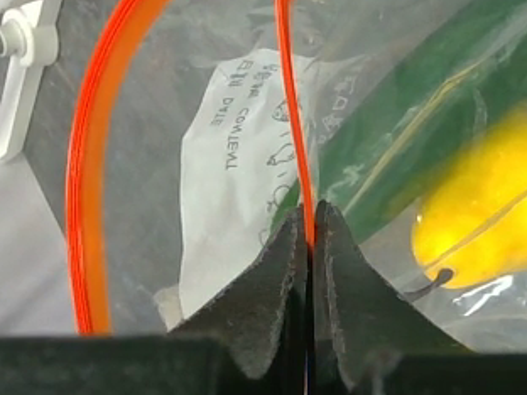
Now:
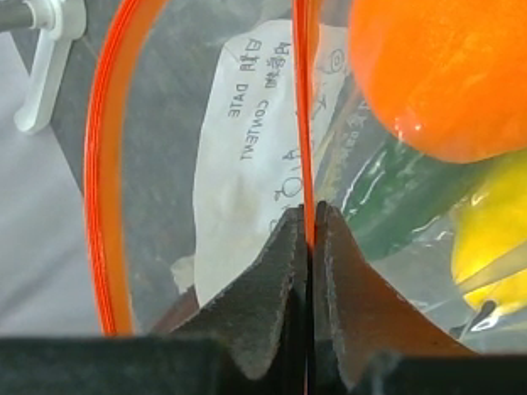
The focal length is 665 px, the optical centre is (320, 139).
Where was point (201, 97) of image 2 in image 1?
[182, 123]
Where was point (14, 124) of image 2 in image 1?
out of view
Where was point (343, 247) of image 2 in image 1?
on the gripper
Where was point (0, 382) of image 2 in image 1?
on the gripper
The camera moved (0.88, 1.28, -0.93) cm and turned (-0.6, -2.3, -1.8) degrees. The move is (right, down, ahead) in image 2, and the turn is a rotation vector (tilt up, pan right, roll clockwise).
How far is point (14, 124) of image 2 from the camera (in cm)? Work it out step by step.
In image 1: out of view, so can't triangulate
Estimated depth ≈ 75.2 cm
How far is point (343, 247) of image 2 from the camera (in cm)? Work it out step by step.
In image 1: it moves with the camera, so can't triangulate
Estimated depth ≈ 12.0 cm
